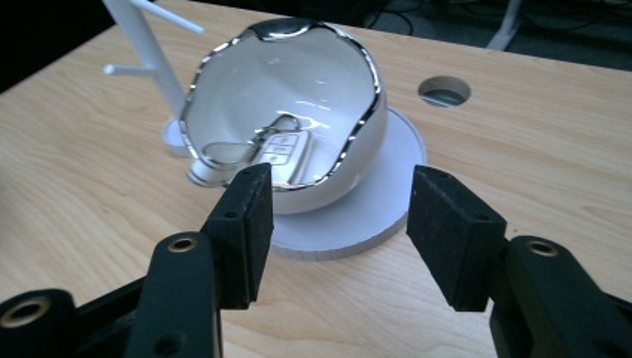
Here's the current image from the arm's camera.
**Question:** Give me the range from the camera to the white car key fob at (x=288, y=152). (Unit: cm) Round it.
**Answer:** 24

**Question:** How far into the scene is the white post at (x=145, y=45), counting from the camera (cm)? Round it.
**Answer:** 25

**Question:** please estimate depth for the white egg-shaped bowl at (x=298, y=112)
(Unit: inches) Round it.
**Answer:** 11

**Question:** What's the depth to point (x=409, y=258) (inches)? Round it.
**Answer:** 9

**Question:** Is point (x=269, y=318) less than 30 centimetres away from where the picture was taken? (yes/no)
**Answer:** Yes.

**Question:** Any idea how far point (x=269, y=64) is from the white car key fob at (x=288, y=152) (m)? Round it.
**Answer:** 0.07

